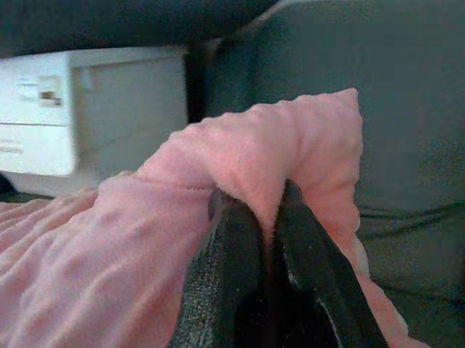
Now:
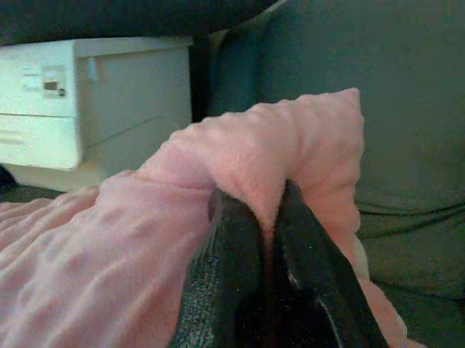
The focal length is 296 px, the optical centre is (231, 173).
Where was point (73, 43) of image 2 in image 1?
[68, 54]
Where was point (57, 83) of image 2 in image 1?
[53, 93]
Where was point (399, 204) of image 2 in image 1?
[395, 206]
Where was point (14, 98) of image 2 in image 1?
[12, 108]
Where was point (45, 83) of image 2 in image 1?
[42, 93]
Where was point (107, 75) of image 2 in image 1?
[102, 84]
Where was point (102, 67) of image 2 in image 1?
[97, 76]
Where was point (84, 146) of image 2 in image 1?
[79, 153]
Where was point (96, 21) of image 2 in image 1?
[91, 32]
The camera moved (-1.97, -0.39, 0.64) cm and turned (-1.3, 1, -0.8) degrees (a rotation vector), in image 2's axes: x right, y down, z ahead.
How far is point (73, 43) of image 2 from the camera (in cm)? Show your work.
Same point in image 1: (68, 54)
Lens distortion: small
Without the rotation = (68, 54) rotated by (1.3, -1, 0.8) degrees = (61, 43)
Shift in x = 61 − 73 = -12 px
Pixels from centre = 61 − 231 = -170 px
Depth = (focal length × move right − pixels from centre × move ahead) ÷ shift = (296 × (-1.97) − (-170) × 0.64) ÷ (-12) = (-583.12 − (-108.8)) ÷ (-12) = -474.32 ÷ (-12) = 39.5 cm
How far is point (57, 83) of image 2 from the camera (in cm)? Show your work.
Same point in image 1: (53, 93)
Lens distortion: small
Without the rotation = (53, 93) rotated by (1.3, -1, 0.8) degrees = (46, 82)
Shift in x = 46 − 57 = -11 px
Pixels from centre = 46 − 231 = -185 px
Depth = (focal length × move right − pixels from centre × move ahead) ÷ shift = (296 × (-1.97) − (-185) × 0.64) ÷ (-11) = (-583.12 − (-118.4)) ÷ (-11) = -464.72 ÷ (-11) = 42.2 cm
